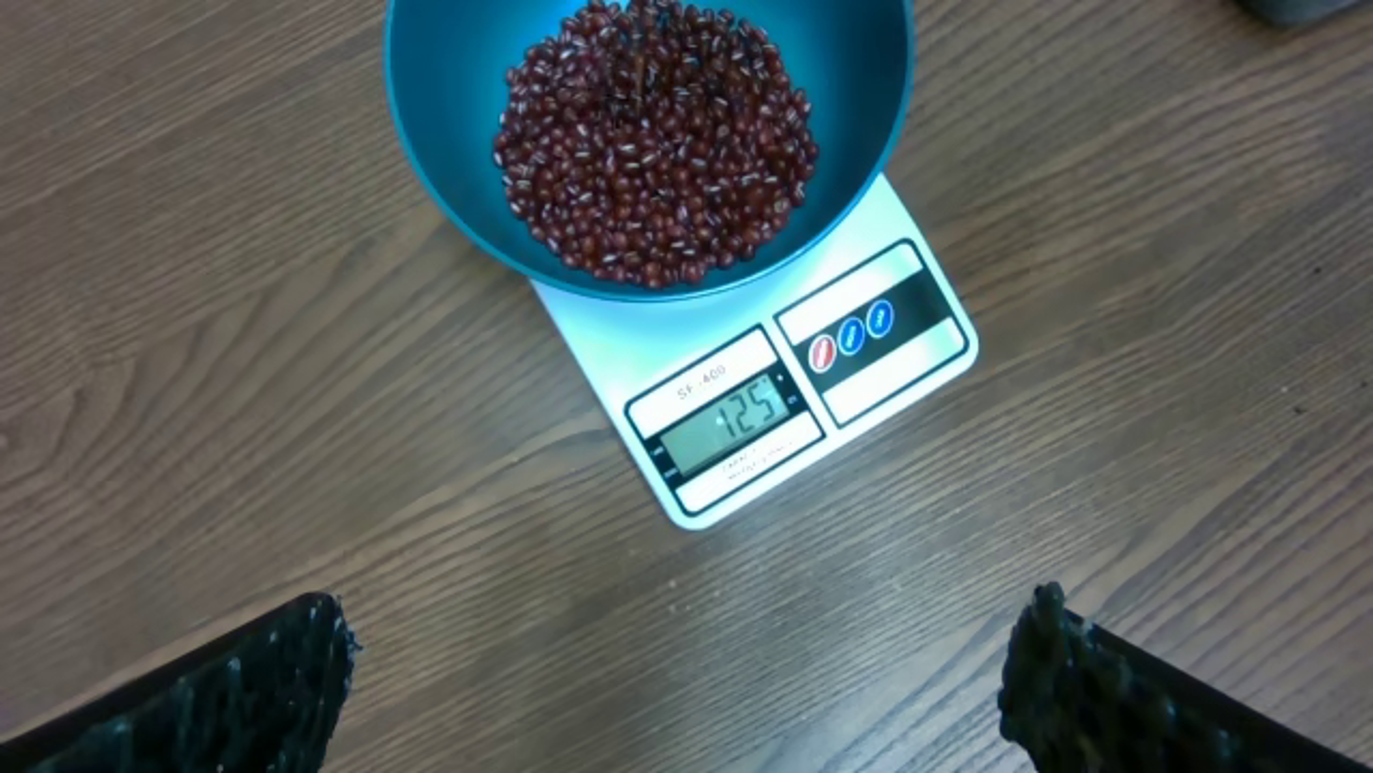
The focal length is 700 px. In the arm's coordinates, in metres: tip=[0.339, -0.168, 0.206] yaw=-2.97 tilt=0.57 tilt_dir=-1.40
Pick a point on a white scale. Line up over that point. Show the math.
White scale: pixel (751, 374)
Spot straight below the gripper: (687, 524)
Gap right in the picture ≈ 0.026 m
Gap up in the picture ≈ 0.062 m
Picture right, in the arm's axes = (cos(yaw), sin(yaw)) = (cos(-2.97), sin(-2.97)) = (-0.985, -0.171)
Picture up, in the arm's axes = (-sin(yaw), cos(yaw)) = (0.171, -0.985)
Move = gap right × picture right + gap up × picture up = 0.026 × (-0.985, -0.171) + 0.062 × (0.171, -0.985) = (-0.015, -0.066) m
New position = tip + move = (0.339, -0.168) + (-0.015, -0.066) = (0.324, -0.234) m
Length of the move = √((-0.015)² + (-0.066)²) = 0.068 m
Already lined up (within 0.02 m)? 0.068 ≥ 0.02, so no
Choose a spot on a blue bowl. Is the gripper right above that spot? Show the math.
Blue bowl: pixel (460, 41)
Spot straight below the gripper: (687, 524)
Gap right in the picture ≈ -0.083 m
Gap up in the picture ≈ 0.175 m
Picture right, in the arm's axes = (cos(yaw), sin(yaw)) = (cos(-2.97), sin(-2.97)) = (-0.985, -0.171)
Picture up, in the arm's axes = (-sin(yaw), cos(yaw)) = (0.171, -0.985)
Move = gap right × picture right + gap up × picture up = -0.083 × (-0.985, -0.171) + 0.175 × (0.171, -0.985) = (0.112, -0.158) m
New position = tip + move = (0.339, -0.168) + (0.112, -0.158) = (0.451, -0.326) m
Length of the move = √(0.112² + (-0.158)²) = 0.194 m
Lined up (within 0.02 m)? 0.194 ≥ 0.02, so no
